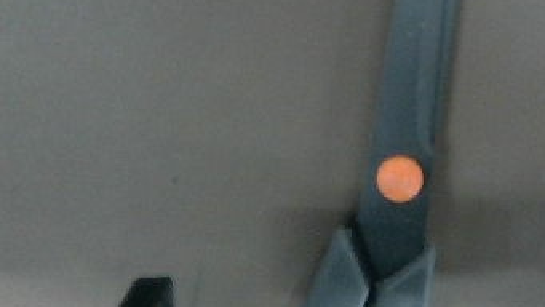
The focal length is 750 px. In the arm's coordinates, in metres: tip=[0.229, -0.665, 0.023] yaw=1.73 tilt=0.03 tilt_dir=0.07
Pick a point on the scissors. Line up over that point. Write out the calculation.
Scissors: at (398, 253)
Where the gripper would land: (398, 279)
Offset right in the image ≈ 0.001 m
Offset up in the image ≈ 0.005 m
Image right, in the arm's axes = (cos(yaw), sin(yaw)) = (cos(1.73), sin(1.73)) = (-0.159, 0.987)
Image up, in the arm's axes = (-sin(yaw), cos(yaw)) = (-0.987, -0.159)
Move = offset right × image right + offset up × image up = 0.001 × (-0.159, 0.987) + 0.005 × (-0.987, -0.159) = (-0.005, 0.000) m
Goal = tip + move = (0.229, -0.665) + (-0.005, 0.000) = (0.224, -0.665) m
Distance to move = √((-0.005)² + 0.000²) = 0.005 m
Lined up to begin with (within 0.02 m)? 0.005 < 0.02, so yes
